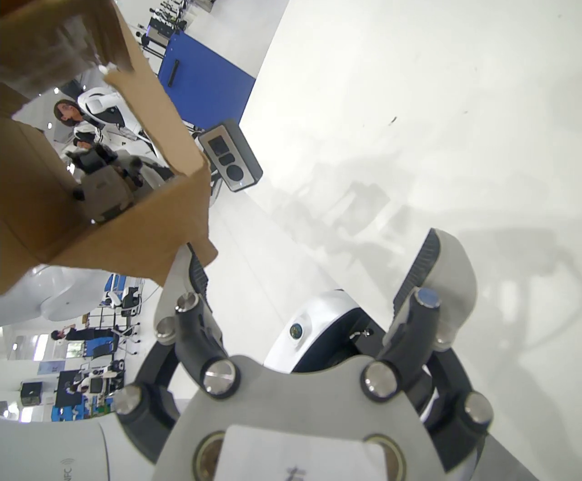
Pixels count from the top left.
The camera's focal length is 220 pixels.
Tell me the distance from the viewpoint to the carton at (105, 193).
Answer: Approx. 4.3 inches.
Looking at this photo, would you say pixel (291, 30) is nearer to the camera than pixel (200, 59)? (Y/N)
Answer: Y.
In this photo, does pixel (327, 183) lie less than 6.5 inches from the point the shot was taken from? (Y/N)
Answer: N.
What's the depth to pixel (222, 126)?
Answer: Approx. 7.8 inches.
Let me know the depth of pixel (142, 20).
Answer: Approx. 165.5 inches.
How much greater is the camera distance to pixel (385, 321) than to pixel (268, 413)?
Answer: Approx. 6.9 inches.
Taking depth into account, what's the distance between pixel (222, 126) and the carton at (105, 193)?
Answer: Approx. 4.8 inches.
